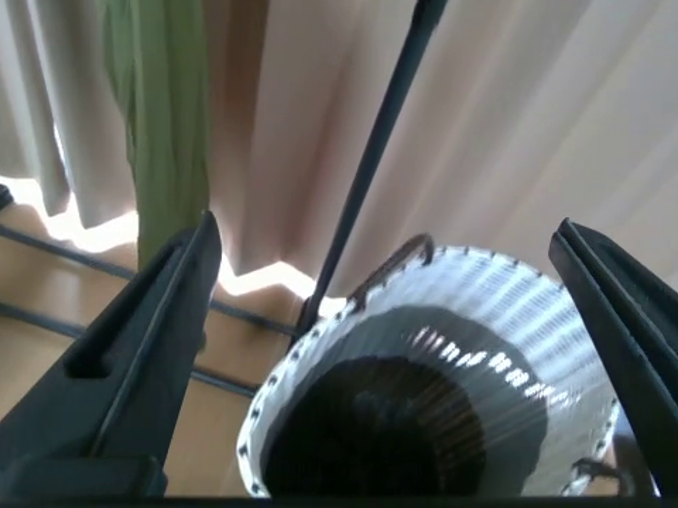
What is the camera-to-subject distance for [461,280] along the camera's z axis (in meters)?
0.681

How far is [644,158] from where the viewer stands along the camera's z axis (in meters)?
0.713

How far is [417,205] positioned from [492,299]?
0.752ft

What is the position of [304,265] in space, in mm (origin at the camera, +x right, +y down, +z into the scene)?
(-72, 26, 1016)

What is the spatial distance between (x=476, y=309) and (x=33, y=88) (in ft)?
2.793

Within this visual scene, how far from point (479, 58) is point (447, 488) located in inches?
28.07

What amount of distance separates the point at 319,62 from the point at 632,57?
42.9cm

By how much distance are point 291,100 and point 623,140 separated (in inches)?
20.62

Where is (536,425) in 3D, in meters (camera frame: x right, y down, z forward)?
(0.311, 0.269, 0.700)

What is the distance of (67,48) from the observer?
0.746 m

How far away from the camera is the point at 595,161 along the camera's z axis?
2.398ft

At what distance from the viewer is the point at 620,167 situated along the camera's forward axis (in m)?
0.731

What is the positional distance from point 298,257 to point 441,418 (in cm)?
44.0

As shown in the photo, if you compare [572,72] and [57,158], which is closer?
[572,72]

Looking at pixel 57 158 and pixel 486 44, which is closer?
pixel 486 44

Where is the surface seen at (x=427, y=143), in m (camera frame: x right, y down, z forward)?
(0.147, -0.182, 0.742)

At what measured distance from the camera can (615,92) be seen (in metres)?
0.637

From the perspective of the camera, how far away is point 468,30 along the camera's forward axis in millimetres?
599

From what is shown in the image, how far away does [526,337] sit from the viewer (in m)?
0.719

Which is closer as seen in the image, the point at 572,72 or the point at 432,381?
the point at 572,72

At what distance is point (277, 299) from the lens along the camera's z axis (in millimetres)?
977
